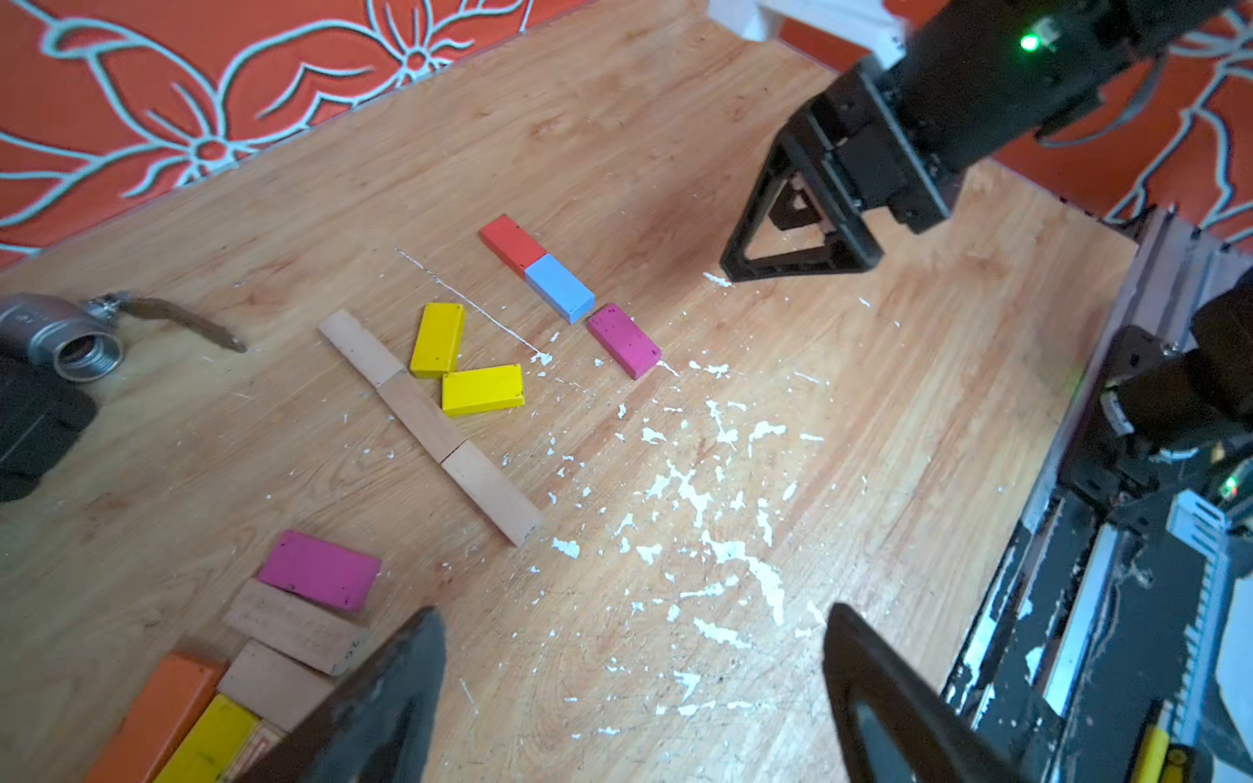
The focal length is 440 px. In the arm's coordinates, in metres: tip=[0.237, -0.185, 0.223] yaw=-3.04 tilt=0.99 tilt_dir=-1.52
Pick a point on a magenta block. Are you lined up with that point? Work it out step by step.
Magenta block: at (315, 569)
Spot straight below the gripper: (612, 640)
Offset right in the picture ≈ -0.182 m
Offset up in the picture ≈ 0.036 m
Picture right, in the arm's axes = (cos(yaw), sin(yaw)) = (cos(-3.04), sin(-3.04)) = (-0.995, -0.101)
Picture up, in the arm's axes = (-sin(yaw), cos(yaw)) = (0.101, -0.995)
Move = offset right × picture right + offset up × picture up = -0.182 × (-0.995, -0.101) + 0.036 × (0.101, -0.995) = (0.185, -0.017) m
Goal = tip + move = (0.237, -0.185) + (0.185, -0.017) = (0.422, -0.202) m
Length of the move = √(0.185² + (-0.017)²) = 0.186 m
Lined up (within 0.02 m)? 0.186 ≥ 0.02, so no
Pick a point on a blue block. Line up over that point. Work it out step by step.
Blue block: at (550, 278)
Spot straight below the gripper: (612, 640)
Offset right in the picture ≈ -0.058 m
Offset up in the picture ≈ 0.255 m
Picture right, in the arm's axes = (cos(yaw), sin(yaw)) = (cos(-3.04), sin(-3.04)) = (-0.995, -0.101)
Picture up, in the arm's axes = (-sin(yaw), cos(yaw)) = (0.101, -0.995)
Move = offset right × picture right + offset up × picture up = -0.058 × (-0.995, -0.101) + 0.255 × (0.101, -0.995) = (0.083, -0.248) m
Goal = tip + move = (0.237, -0.185) + (0.083, -0.248) = (0.320, -0.433) m
Length of the move = √(0.083² + (-0.248)²) = 0.262 m
Lined up already (within 0.02 m)? 0.262 ≥ 0.02, so no
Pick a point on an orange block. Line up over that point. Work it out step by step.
Orange block: at (176, 697)
Spot straight below the gripper: (612, 640)
Offset right in the picture ≈ -0.236 m
Offset up in the picture ≈ -0.024 m
Picture right, in the arm's axes = (cos(yaw), sin(yaw)) = (cos(-3.04), sin(-3.04)) = (-0.995, -0.101)
Picture up, in the arm's axes = (-sin(yaw), cos(yaw)) = (0.101, -0.995)
Move = offset right × picture right + offset up × picture up = -0.236 × (-0.995, -0.101) + (-0.024) × (0.101, -0.995) = (0.232, 0.048) m
Goal = tip + move = (0.237, -0.185) + (0.232, 0.048) = (0.469, -0.137) m
Length of the move = √(0.232² + 0.048²) = 0.237 m
Lined up already (within 0.02 m)? 0.237 ≥ 0.02, so no
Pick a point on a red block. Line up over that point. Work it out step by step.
Red block: at (511, 243)
Spot straight below the gripper: (612, 640)
Offset right in the picture ≈ -0.097 m
Offset up in the picture ≈ 0.293 m
Picture right, in the arm's axes = (cos(yaw), sin(yaw)) = (cos(-3.04), sin(-3.04)) = (-0.995, -0.101)
Picture up, in the arm's axes = (-sin(yaw), cos(yaw)) = (0.101, -0.995)
Move = offset right × picture right + offset up × picture up = -0.097 × (-0.995, -0.101) + 0.293 × (0.101, -0.995) = (0.126, -0.282) m
Goal = tip + move = (0.237, -0.185) + (0.126, -0.282) = (0.363, -0.467) m
Length of the move = √(0.126² + (-0.282)²) = 0.309 m
Lined up already (within 0.02 m)? 0.309 ≥ 0.02, so no
